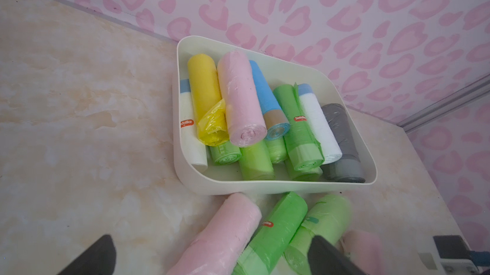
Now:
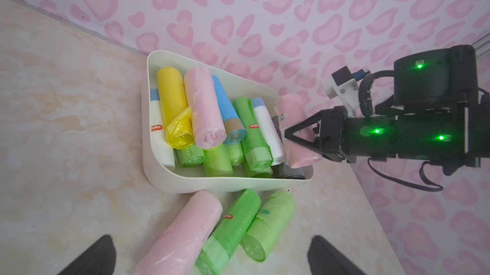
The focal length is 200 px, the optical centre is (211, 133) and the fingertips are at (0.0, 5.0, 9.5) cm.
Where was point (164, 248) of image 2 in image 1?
[195, 259]
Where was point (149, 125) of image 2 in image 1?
[179, 120]
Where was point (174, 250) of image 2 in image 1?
[206, 263]
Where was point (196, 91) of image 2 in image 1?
[231, 81]
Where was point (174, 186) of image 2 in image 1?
[206, 188]
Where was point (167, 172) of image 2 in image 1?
[198, 174]
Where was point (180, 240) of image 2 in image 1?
[213, 251]
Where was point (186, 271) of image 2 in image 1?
out of view
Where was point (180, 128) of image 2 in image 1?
[213, 123]
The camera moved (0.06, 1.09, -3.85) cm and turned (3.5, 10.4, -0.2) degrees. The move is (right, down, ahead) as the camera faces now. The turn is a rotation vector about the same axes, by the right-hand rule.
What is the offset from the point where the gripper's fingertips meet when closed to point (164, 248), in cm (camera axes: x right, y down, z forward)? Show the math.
In image 1: (195, 259)
Lens distortion: small
Without the rotation = (195, 259) rotated by (-3.5, -10.4, 0.2) degrees = (155, 281)
Parallax in y = 281 - 248 = 33 px
Pixels from centre = 281 - 133 = 148 px
Depth = (focal length * move down - pixels from centre * move ahead) / parallax = (200 * 1.09 - 148 * (-3.85)) / 33 = (218 - (-569.8)) / 33 = 787.8 / 33 = 23.9 cm
Right of the camera: about -5.6 cm
Down from the camera: about 13.0 cm
From the fingertips = (right, down, depth) - fingertips = (-5.6, 13.0, 23.9) - (0.0, 5.0, 9.5) = (-5.6, 8.0, 14.4) cm
Is that point where the fingertips would close? no
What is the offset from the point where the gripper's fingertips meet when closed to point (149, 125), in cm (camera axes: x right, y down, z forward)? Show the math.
In image 1: (179, 120)
Lens distortion: small
Without the rotation = (179, 120) rotated by (-3.5, -10.4, 0.2) degrees = (140, 132)
Parallax in x = 140 - 149 = -9 px, too small to triangulate
Depth: about 28.7 cm
Right of the camera = (x - centre x) * depth / focal length = (149 - 211) * 28.7 / 200 = -8.9 cm
Down from the camera = (y - centre y) * depth / focal length = (125 - 133) * 28.7 / 200 = -1.1 cm
From the fingertips = (right, down, depth) - fingertips = (-8.9, -1.1, 28.7) - (0.0, 5.0, 9.5) = (-8.9, -6.1, 19.2) cm
Is that point where the fingertips would close? no
